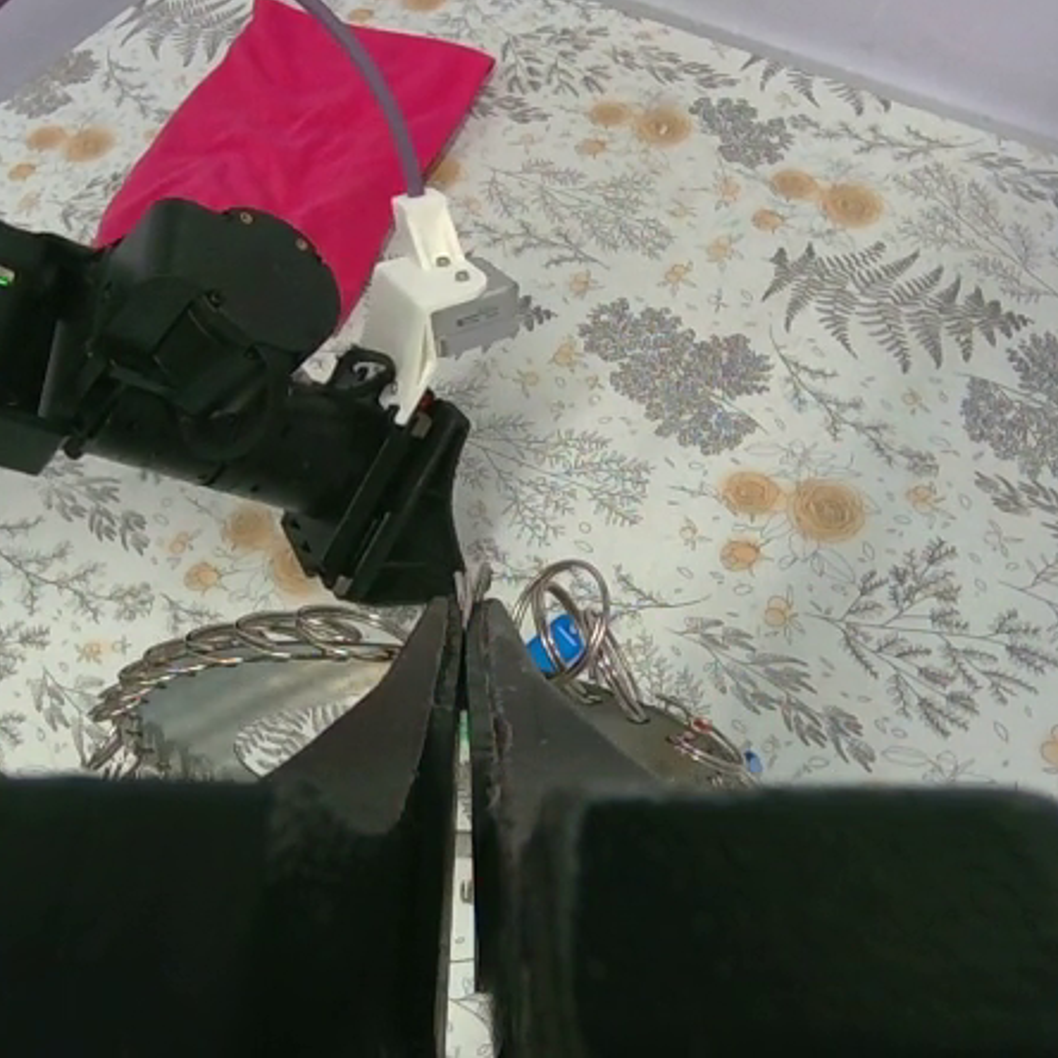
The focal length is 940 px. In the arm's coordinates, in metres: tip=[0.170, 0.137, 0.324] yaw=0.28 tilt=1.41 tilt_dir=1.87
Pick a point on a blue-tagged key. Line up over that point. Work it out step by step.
Blue-tagged key: at (568, 639)
Where the gripper would land: (553, 894)
Gap right in the picture ≈ 0.013 m
Gap up in the picture ≈ 0.119 m
Picture right, in the arm's axes = (cos(yaw), sin(yaw)) = (cos(0.28), sin(0.28)) = (0.961, 0.276)
Picture up, in the arm's axes = (-sin(yaw), cos(yaw)) = (-0.276, 0.961)
Move = gap right × picture right + gap up × picture up = 0.013 × (0.961, 0.276) + 0.119 × (-0.276, 0.961) = (-0.020, 0.118) m
New position = tip + move = (0.170, 0.137) + (-0.020, 0.118) = (0.150, 0.255) m
Length of the move = √((-0.020)² + 0.118²) = 0.120 m
Already lined up (within 0.02 m)? 0.120 ≥ 0.02, so no
